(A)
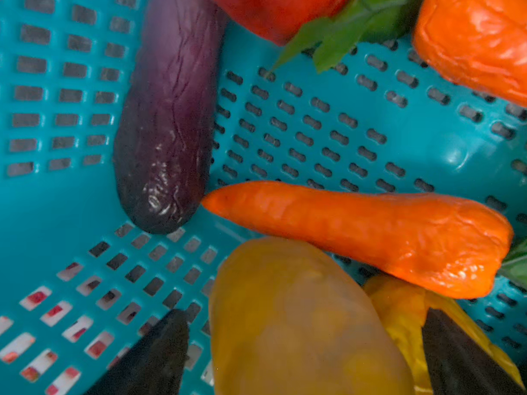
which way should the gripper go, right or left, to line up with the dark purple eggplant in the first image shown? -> left
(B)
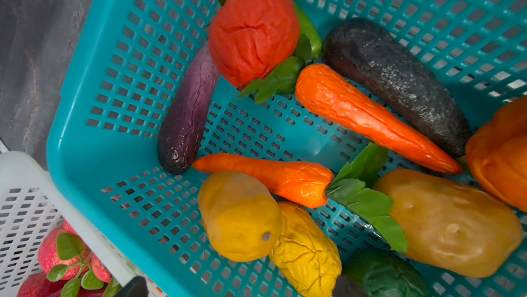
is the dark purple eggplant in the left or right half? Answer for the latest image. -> left
